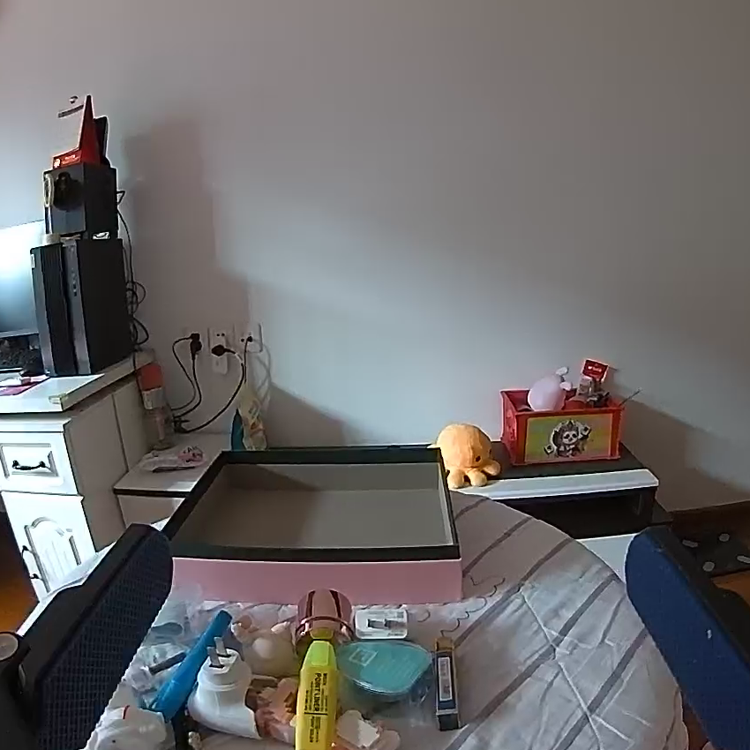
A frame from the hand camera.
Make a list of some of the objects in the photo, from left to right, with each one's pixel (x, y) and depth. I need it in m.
black computer tower: [53, 311]; 1.258 m
small black box: [80, 198]; 1.263 m
black computer tower: [94, 269]; 1.330 m
white animal figurine: [270, 652]; 0.356 m
pink black box: [369, 525]; 0.591 m
white power adapter: [370, 622]; 0.381 m
teal plastic container: [373, 674]; 0.337 m
orange plush toy: [465, 449]; 1.400 m
red cardboard box: [578, 431]; 1.473 m

